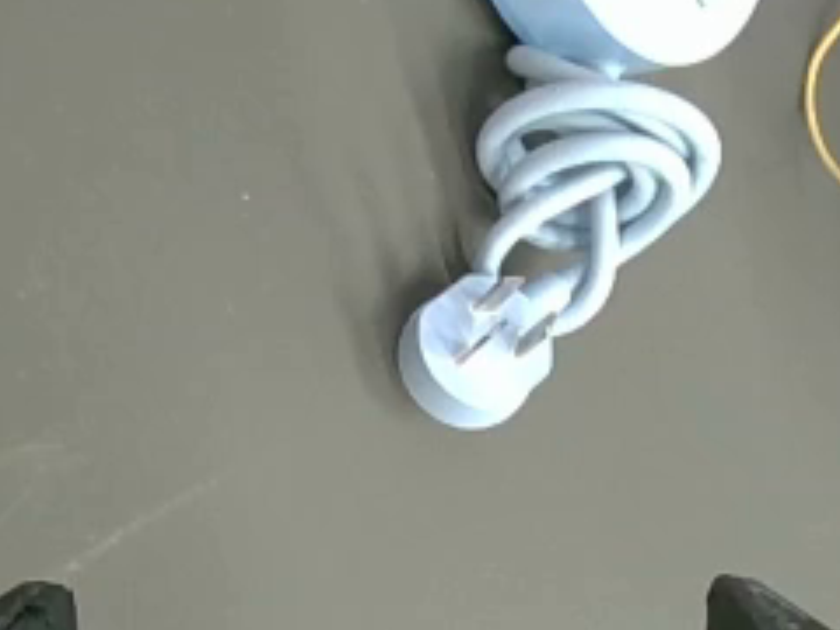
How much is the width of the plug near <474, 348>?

3.9 cm

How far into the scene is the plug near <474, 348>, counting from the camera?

34.3 cm

